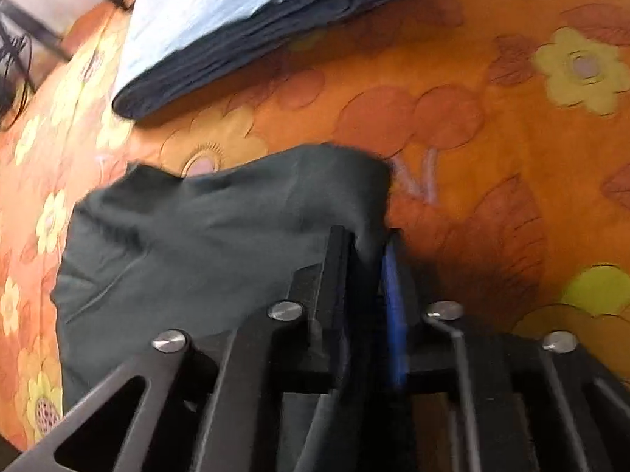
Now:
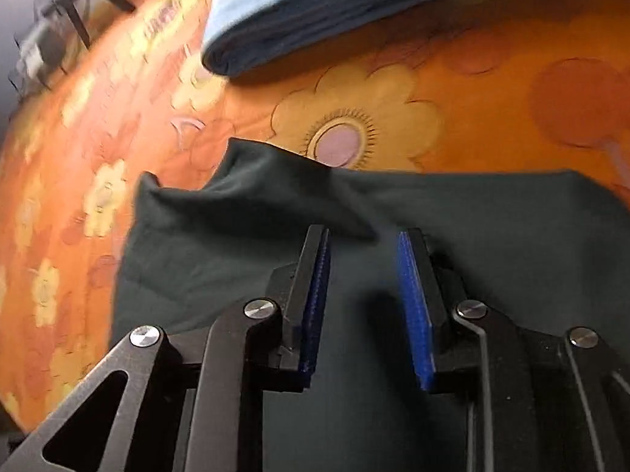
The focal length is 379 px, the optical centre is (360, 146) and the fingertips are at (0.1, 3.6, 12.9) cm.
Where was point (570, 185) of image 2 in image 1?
[335, 188]
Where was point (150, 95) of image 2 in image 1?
[81, 135]
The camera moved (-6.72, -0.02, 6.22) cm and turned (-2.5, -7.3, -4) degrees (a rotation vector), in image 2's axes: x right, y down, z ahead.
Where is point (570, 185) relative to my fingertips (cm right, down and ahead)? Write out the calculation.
In image 1: (335, 188)
Lens distortion: too large to triangulate
Estimated depth ≈ 13.8 cm
Right of the camera ≈ 8.7 cm
Down from the camera ≈ 1.6 cm
Offset = (right, down, depth) - fingertips = (8.7, 1.6, 13.8) - (0.1, 3.6, 12.9) = (8.6, -2.0, 0.9) cm
Between the fingers? no
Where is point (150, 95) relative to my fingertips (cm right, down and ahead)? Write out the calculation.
In image 1: (81, 135)
Lens distortion: too large to triangulate
Estimated depth ≈ 28.5 cm
Right of the camera ≈ -17.9 cm
Down from the camera ≈ -4.4 cm
Offset = (right, down, depth) - fingertips = (-17.9, -4.4, 28.5) - (0.1, 3.6, 12.9) = (-18.0, -8.0, 15.6) cm
Between the fingers? no
